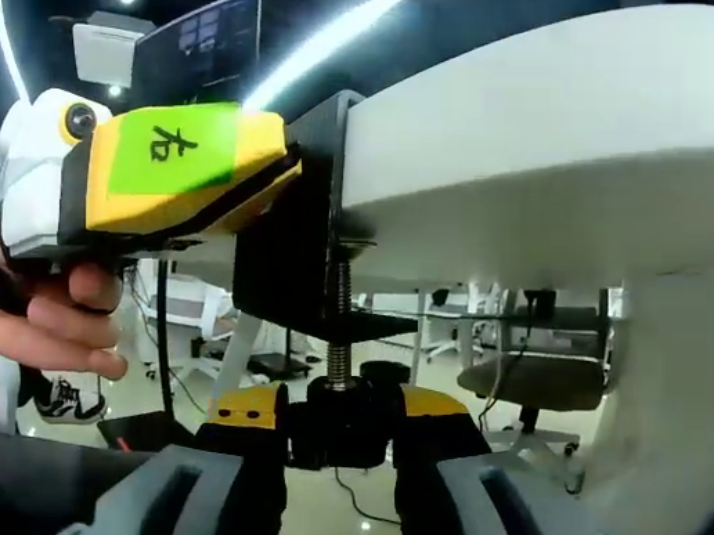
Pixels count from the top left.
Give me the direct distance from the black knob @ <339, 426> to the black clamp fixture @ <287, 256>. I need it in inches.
Estimated: 2.3 in.
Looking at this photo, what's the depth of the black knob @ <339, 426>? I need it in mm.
It's roughly 87 mm from the lens.
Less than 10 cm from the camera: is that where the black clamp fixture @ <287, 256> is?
yes
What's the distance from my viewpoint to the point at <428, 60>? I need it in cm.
Approximately 240.7 cm.
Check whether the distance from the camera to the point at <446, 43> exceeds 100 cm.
yes
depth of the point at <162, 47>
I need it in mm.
It's roughly 651 mm from the lens.
